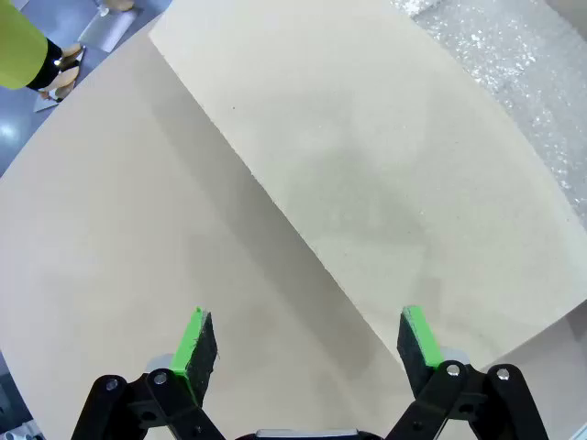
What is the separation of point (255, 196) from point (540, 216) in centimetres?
19.2

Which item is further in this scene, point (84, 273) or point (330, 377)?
point (84, 273)

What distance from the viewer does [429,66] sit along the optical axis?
14.4 centimetres

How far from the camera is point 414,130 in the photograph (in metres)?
0.155

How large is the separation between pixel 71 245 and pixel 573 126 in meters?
0.480

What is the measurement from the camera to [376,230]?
175 millimetres

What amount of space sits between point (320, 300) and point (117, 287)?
0.578 feet

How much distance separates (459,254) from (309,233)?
0.281 ft

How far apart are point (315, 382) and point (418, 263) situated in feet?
0.419

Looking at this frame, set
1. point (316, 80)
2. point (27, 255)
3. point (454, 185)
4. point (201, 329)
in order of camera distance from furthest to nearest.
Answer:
point (27, 255) > point (316, 80) > point (454, 185) > point (201, 329)

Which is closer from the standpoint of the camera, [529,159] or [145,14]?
[529,159]

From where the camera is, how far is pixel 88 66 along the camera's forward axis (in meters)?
1.401

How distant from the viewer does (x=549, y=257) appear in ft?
0.430

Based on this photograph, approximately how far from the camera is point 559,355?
0.202 metres

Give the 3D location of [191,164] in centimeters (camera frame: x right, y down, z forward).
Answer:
(-8.3, -5.0, 26.1)

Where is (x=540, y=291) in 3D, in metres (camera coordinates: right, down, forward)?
(0.128, 0.034, 0.136)

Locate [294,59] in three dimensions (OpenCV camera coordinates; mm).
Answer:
(1, -97, 177)

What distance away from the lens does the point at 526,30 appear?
22.0 centimetres

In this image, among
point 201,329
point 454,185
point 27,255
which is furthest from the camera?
point 27,255

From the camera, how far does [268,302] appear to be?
0.792 feet

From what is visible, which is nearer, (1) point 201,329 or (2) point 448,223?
(1) point 201,329

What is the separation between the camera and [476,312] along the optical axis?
15.5 centimetres

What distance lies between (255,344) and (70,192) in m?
0.233
